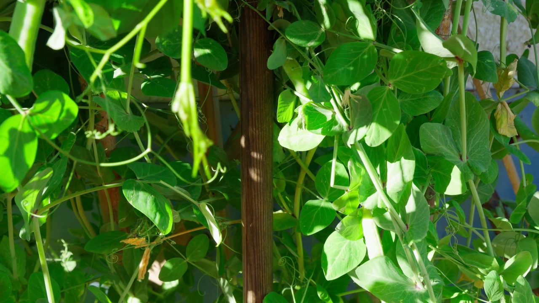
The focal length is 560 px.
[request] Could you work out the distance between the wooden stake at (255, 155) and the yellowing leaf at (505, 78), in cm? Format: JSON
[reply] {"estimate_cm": 31.4}
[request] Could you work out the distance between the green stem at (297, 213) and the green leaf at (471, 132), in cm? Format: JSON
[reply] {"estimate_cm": 23.9}
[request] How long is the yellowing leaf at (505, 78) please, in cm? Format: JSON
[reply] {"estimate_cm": 5.2}
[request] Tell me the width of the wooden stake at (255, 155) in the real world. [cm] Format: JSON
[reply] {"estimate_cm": 3.2}
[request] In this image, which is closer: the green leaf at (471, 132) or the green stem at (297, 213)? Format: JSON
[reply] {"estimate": "green leaf"}
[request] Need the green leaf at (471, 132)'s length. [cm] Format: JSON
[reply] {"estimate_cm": 8.7}
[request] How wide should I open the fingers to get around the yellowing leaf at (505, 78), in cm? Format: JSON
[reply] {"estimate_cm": 2.1}
